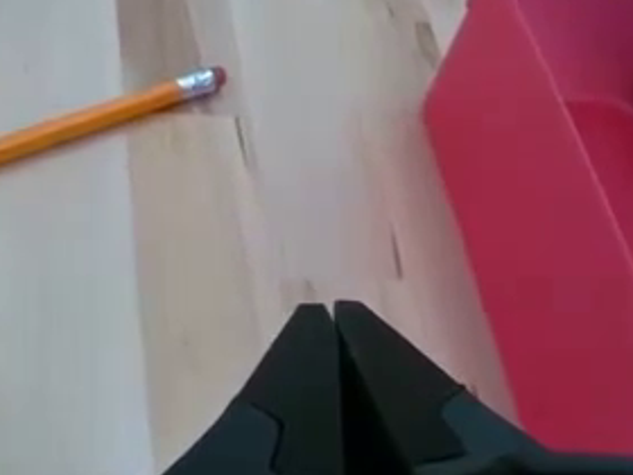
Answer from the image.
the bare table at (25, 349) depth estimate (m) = 0.19
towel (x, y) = Not in frame.
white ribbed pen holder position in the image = Not in frame.
